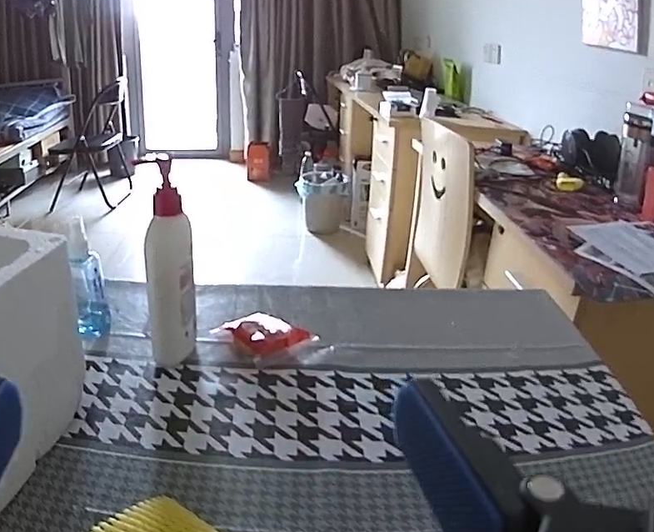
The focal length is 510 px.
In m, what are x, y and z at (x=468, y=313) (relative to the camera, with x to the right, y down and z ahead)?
(0.173, 0.058, 0.601)

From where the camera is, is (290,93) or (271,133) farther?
(271,133)

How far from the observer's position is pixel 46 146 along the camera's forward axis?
3.017 m

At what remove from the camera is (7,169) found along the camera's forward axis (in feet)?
8.856

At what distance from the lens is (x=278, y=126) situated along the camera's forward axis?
12.066ft

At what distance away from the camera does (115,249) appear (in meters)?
2.385

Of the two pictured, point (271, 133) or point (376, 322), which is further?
point (271, 133)

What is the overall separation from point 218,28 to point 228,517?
12.632 ft

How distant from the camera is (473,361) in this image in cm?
51.3

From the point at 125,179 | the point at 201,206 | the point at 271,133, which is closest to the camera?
the point at 201,206

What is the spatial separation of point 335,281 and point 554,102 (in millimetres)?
1210

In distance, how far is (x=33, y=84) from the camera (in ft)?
10.785

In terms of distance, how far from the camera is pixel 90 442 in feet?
1.179

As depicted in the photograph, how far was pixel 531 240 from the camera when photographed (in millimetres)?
837

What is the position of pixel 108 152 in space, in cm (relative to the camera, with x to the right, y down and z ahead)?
(-144.6, -76.9, 314.6)

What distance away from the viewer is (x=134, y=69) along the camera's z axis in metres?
3.511

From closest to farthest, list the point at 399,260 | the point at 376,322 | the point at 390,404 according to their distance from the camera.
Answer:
1. the point at 390,404
2. the point at 376,322
3. the point at 399,260

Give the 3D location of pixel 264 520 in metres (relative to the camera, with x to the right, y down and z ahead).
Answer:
(-0.035, 0.176, 0.321)

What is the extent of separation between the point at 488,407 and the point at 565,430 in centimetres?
8.1

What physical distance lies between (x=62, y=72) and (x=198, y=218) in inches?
66.79

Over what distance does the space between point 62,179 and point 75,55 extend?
3.509ft

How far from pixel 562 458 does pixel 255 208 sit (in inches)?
108.67

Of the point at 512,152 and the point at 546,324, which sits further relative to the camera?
the point at 512,152
